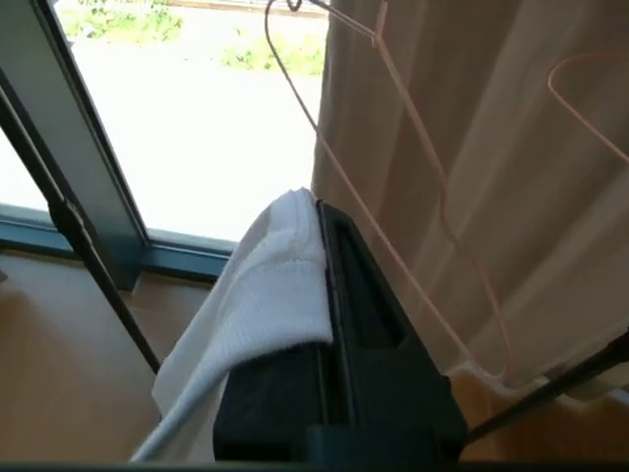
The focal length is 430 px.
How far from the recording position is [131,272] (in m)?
1.377

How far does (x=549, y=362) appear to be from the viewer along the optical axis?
3.111 feet

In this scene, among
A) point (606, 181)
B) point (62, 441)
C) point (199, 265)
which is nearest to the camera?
point (606, 181)

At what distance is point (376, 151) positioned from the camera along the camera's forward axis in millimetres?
599

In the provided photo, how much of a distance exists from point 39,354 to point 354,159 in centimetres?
118.3

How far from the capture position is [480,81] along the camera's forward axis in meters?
0.479

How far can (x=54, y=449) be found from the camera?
108.4cm

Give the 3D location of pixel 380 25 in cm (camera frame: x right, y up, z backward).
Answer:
(6.9, 22.0, -45.1)

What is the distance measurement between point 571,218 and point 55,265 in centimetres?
149.3

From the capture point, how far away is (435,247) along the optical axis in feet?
2.425

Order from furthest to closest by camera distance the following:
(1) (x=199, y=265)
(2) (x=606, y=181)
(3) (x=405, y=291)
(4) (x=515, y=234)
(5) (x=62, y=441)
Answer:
(1) (x=199, y=265), (5) (x=62, y=441), (3) (x=405, y=291), (4) (x=515, y=234), (2) (x=606, y=181)

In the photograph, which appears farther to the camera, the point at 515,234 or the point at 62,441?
the point at 62,441

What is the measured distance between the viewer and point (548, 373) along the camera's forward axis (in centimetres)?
98.0

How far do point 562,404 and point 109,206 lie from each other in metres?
1.398

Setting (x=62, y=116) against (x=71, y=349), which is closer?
(x=62, y=116)

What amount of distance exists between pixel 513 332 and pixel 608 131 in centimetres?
59.1

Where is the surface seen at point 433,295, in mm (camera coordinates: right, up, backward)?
(244, -124, -904)

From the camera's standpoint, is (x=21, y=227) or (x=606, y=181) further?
(x=21, y=227)

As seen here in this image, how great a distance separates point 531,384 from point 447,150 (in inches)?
31.06

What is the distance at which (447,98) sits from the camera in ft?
1.656

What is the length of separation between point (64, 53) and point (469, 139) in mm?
835

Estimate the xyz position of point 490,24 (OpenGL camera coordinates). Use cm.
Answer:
(17.2, 20.7, -42.7)

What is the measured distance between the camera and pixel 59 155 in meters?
0.938
